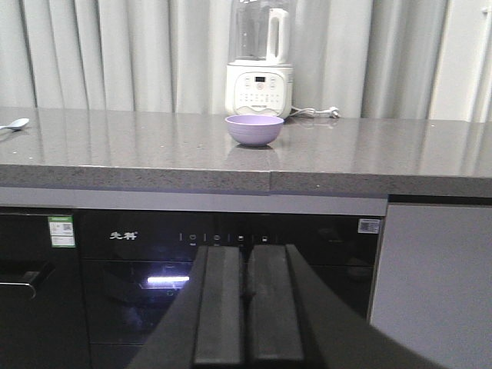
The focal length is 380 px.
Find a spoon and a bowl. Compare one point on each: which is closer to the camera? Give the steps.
Spoon: pixel (18, 124), depth ~ 95.8 cm
Bowl: pixel (255, 131), depth ~ 82.5 cm
Comparison: 82.5 < 95.8
Answer: bowl
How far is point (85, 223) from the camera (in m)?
0.751
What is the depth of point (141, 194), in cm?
72.9
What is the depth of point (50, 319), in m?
0.811
